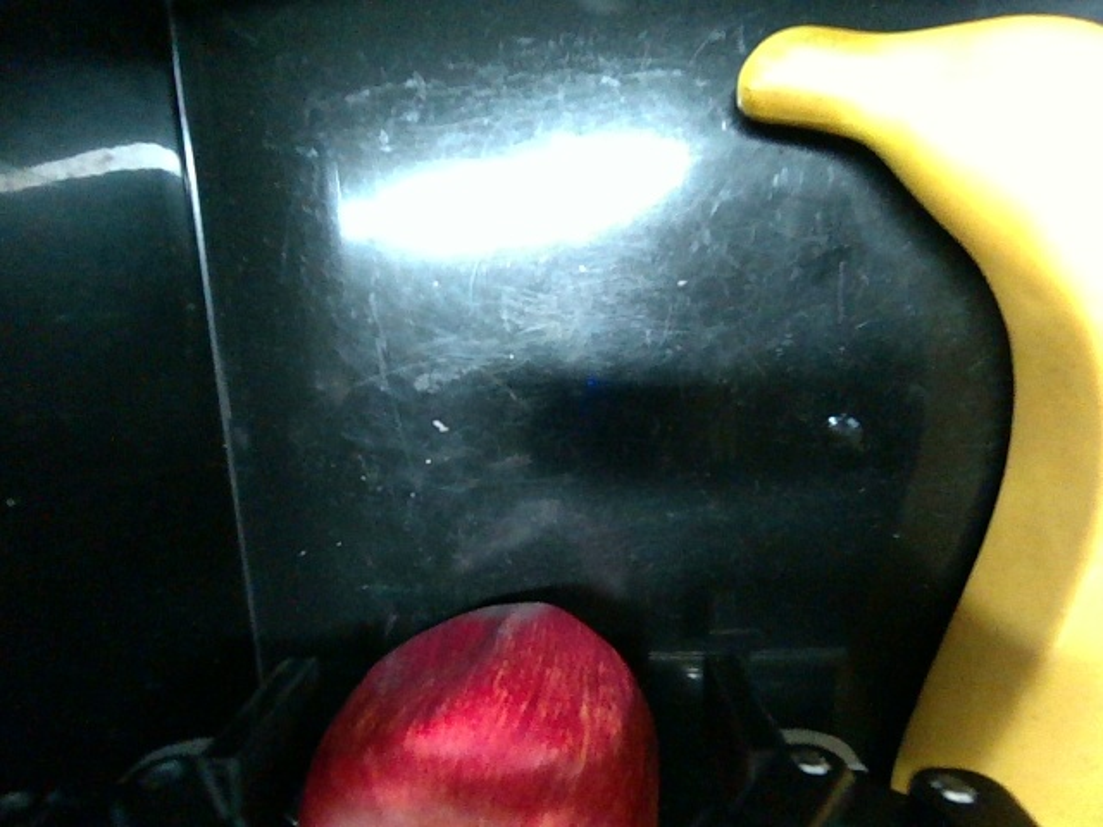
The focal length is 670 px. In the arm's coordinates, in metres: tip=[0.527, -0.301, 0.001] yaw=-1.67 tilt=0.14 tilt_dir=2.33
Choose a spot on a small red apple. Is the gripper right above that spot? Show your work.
Small red apple: at (504, 719)
Going straight down, the gripper lands at: (518, 660)
Gap right in the image ~ 0.006 m, after correcting for the viewing angle (in raw pixels, the point is left of the landing spot)
Gap up in the image ~ 0.019 m, after correcting for the viewing angle (in raw pixels, the point is below the landing spot)
Image right, in the arm's axes = (cos(yaw), sin(yaw)) = (cos(-1.67), sin(-1.67)) = (-0.099, -0.995)
Image up, in the arm's axes = (-sin(yaw), cos(yaw)) = (0.995, -0.099)
Move = gap right * image right + gap up * image up = 0.006 * (-0.099, -0.995) + 0.019 * (0.995, -0.099) = (0.018, -0.008) m
Goal = tip + move = (0.527, -0.301) + (0.018, -0.008) = (0.545, -0.309) m
Length of the move = sqrt(0.018**2 + (-0.008)**2) = 0.01970 m
Lined up (within 0.02 m)? 0.01970 < 0.02, so yes
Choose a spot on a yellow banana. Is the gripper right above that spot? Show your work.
Yellow banana: at (983, 111)
Going straight down, the gripper lands at: (518, 660)
Gap right in the image ~ 0.090 m
Gap up in the image ~ 0.122 m
Image right, in the arm's axes = (cos(yaw), sin(yaw)) = (cos(-1.67), sin(-1.67)) = (-0.099, -0.995)
Image up, in the arm's axes = (-sin(yaw), cos(yaw)) = (0.995, -0.099)
Move = gap right * image right + gap up * image up = 0.090 * (-0.099, -0.995) + 0.122 * (0.995, -0.099) = (0.112, -0.102) m
Goal = tip + move = (0.527, -0.301) + (0.112, -0.102) = (0.639, -0.403) m
Length of the move = sqrt(0.112**2 + (-0.102)**2) = 0.151 m
Lined up (within 0.02 m)? 0.151 >= 0.02, so no
